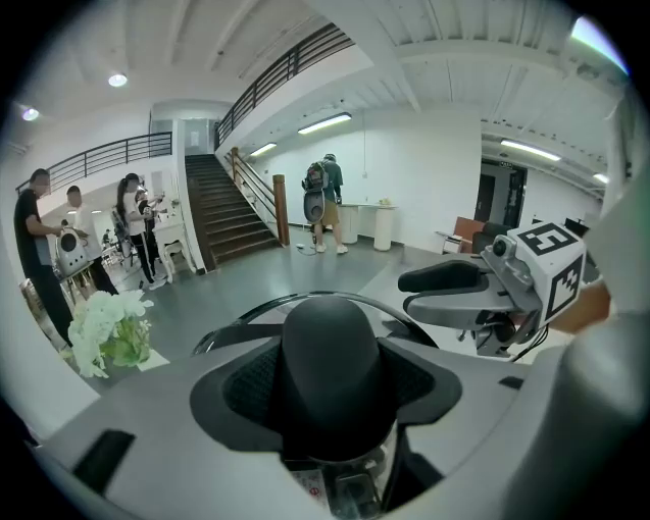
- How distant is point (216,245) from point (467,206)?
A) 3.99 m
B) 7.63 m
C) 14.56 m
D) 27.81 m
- A)
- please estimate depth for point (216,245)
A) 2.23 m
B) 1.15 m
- A)
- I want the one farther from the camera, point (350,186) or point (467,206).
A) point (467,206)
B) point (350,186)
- B)
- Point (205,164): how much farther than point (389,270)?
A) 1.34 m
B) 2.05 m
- A)
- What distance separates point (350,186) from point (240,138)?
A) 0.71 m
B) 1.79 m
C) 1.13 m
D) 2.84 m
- D)
